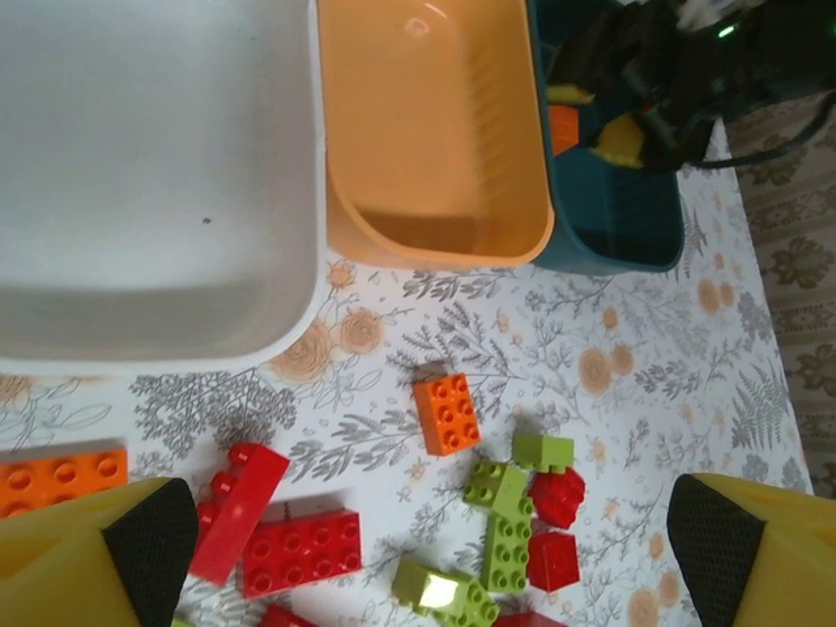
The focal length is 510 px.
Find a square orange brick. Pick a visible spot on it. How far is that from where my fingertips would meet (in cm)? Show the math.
Where the fingertips would meet: at (432, 500), depth: about 9.4 cm
Square orange brick: at (444, 413), depth: about 32.0 cm
Ahead = object depth - fingertip depth = 32.0 - 9.4 = 22.6 cm
Right of the fingertips: about 1.2 cm
Down from the fingertips: about 2.8 cm
Distance = sqrt(ahead^2 + right^2 + down^2) = sqrt(22.6^2 + 1.2^2 + 2.8^2) = 22.8 cm
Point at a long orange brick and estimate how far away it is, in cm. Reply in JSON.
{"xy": [60, 480], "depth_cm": 22.3}
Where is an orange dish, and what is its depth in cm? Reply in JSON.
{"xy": [431, 144], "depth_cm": 38.0}
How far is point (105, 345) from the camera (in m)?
0.242
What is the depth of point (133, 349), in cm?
24.6
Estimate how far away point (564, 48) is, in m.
0.365
